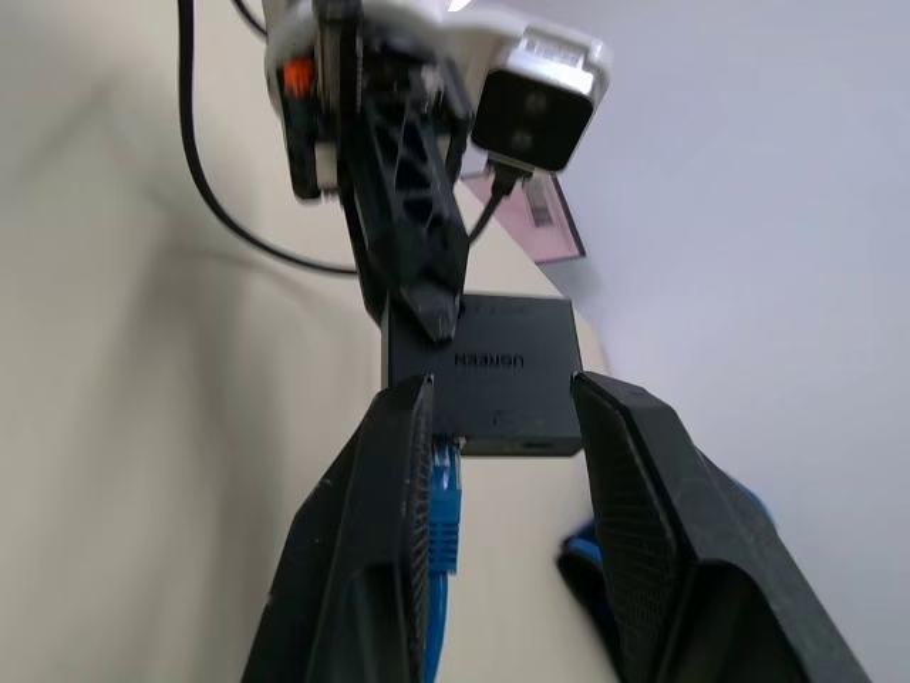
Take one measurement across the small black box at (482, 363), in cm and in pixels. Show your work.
Actual span ~ 4.1 cm
Edge pixels: (482, 295), (482, 454)
Apparent span = 454 - 295 = 159 px
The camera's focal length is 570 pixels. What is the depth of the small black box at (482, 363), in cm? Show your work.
Distance = focal length * actual span / apparent span = 570 * 4.1 / 159 = 14.7 cm
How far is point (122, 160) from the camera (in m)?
0.257
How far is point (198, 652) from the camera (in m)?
0.177
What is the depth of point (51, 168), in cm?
22.4
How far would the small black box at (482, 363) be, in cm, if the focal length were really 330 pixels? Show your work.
Distance = focal length * actual span / apparent span = 330 * 4.1 / 159 = 8.5 cm
